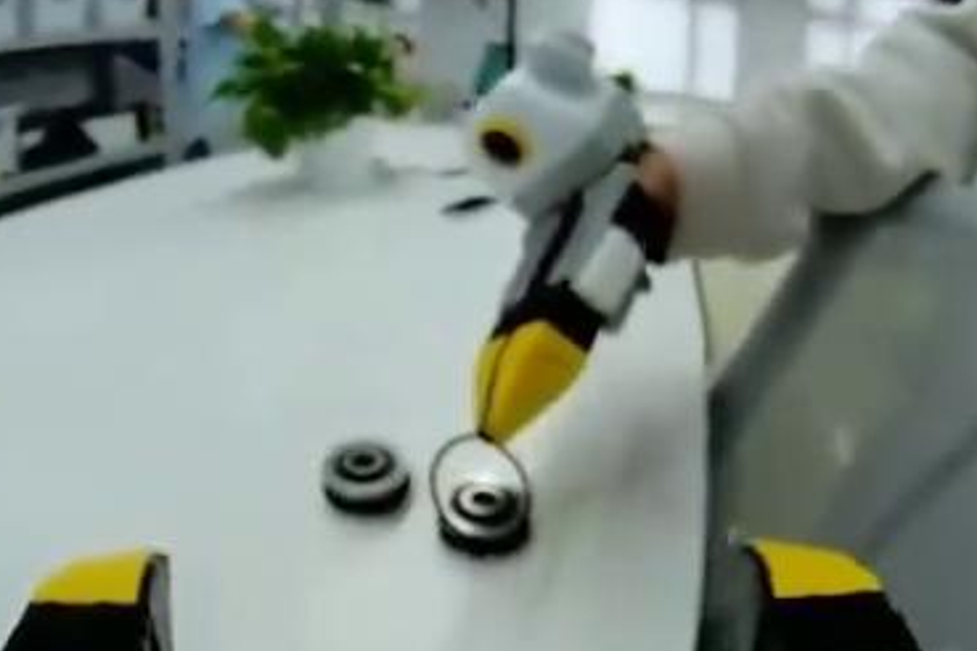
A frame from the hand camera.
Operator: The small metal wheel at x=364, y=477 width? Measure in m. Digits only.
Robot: 0.041
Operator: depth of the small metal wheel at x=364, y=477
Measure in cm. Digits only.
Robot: 25.3
